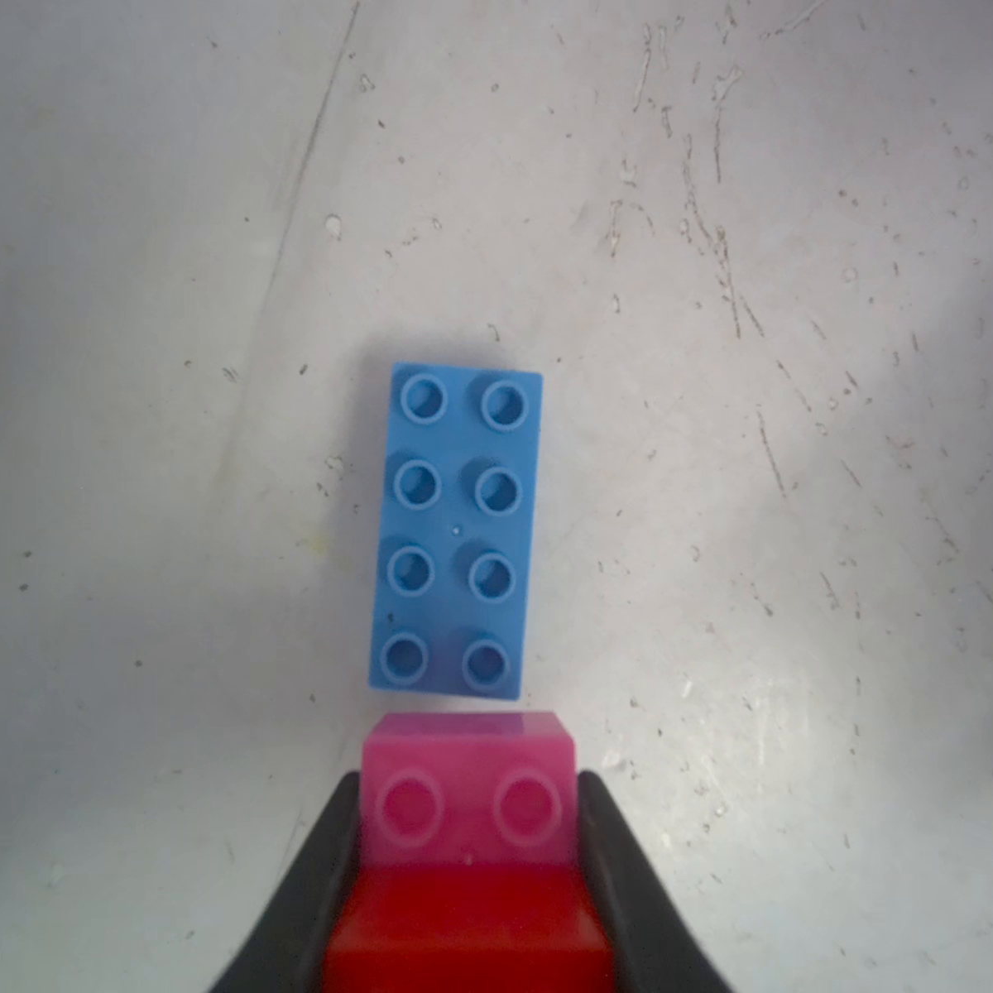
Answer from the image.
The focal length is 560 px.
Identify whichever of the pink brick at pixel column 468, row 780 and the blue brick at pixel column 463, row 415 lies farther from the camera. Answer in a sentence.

The blue brick sits farther back.

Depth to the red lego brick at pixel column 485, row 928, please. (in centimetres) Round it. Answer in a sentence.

It's about 7 centimeters away.

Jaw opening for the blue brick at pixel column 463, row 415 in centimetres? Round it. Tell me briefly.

3 centimeters

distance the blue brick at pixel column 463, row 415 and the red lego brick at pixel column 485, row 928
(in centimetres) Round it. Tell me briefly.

About 8 centimeters.

